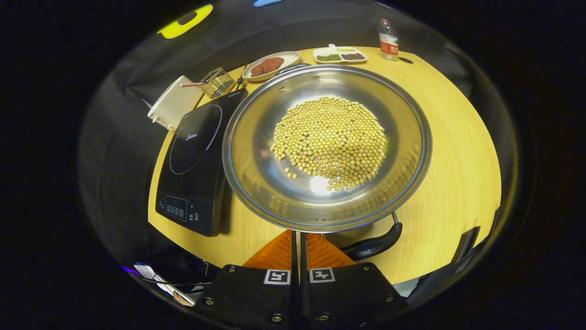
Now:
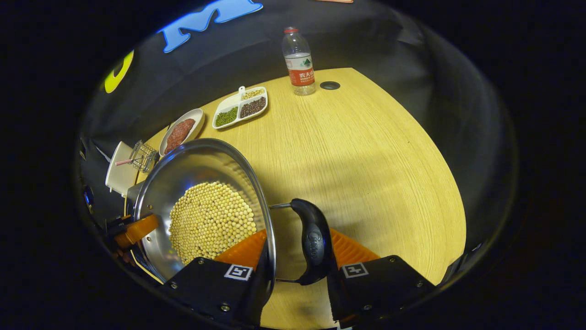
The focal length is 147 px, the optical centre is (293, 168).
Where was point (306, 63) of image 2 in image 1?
[396, 42]
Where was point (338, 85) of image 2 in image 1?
[411, 62]
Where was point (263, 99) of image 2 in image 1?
[359, 54]
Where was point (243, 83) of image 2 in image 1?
[331, 42]
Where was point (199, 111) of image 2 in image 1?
[291, 53]
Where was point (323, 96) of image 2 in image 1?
[404, 65]
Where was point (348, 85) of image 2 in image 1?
[418, 64]
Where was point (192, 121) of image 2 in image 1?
[281, 59]
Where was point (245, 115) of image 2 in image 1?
[349, 59]
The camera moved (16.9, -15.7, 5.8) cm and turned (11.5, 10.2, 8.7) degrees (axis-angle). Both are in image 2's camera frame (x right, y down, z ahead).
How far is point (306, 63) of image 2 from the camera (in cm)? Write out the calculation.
Same point in image 1: (396, 42)
Lens distortion: too large to triangulate
Estimated depth ≈ 24.3 cm
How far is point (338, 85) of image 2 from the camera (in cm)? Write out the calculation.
Same point in image 1: (411, 62)
Lens distortion: too large to triangulate
Estimated depth ≈ 32.7 cm
